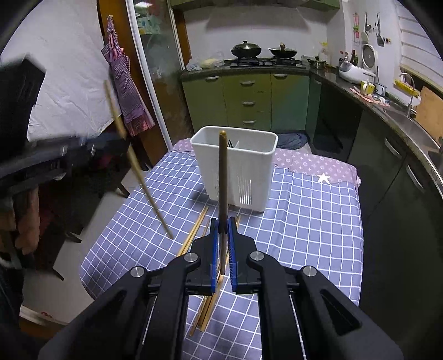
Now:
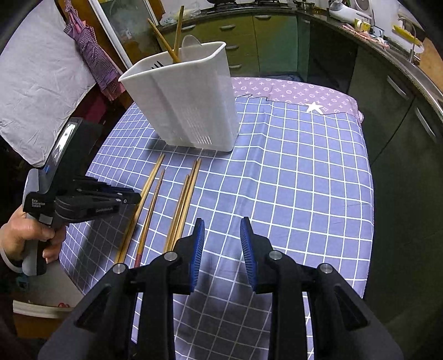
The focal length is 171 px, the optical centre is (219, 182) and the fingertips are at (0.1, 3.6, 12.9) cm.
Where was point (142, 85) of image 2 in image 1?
[209, 153]
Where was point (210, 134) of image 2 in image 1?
[252, 199]
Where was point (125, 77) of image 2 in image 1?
[195, 143]
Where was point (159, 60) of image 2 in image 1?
[219, 132]
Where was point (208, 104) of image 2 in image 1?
[259, 180]
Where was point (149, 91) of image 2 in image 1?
[214, 159]
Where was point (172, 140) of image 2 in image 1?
[217, 197]
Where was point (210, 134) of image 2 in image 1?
[252, 198]
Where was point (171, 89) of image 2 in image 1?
[235, 164]
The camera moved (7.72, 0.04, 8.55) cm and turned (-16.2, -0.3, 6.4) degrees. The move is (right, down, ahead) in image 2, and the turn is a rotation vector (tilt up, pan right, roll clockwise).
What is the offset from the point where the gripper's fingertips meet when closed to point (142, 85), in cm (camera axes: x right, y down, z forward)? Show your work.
Match in image 1: (209, 153)
Lens distortion: too large to triangulate
Depth ~ 17.2 cm
Right of the camera ~ -9.7 cm
Down from the camera ~ -12.2 cm
From the fingertips = (right, down, depth) - fingertips = (-9.7, -12.2, 17.2) - (0.1, 3.6, 12.9) = (-9.8, -15.8, 4.3) cm
Would the fingertips close on that exact spot? no
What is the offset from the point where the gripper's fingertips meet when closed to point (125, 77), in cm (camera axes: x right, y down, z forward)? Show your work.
Match in image 1: (195, 143)
Lens distortion: too large to triangulate
Depth ~ 16.6 cm
Right of the camera ~ -12.4 cm
Down from the camera ~ -13.8 cm
From the fingertips = (right, down, depth) - fingertips = (-12.4, -13.8, 16.6) - (0.1, 3.6, 12.9) = (-12.5, -17.4, 3.7) cm
Would the fingertips close on that exact spot? no
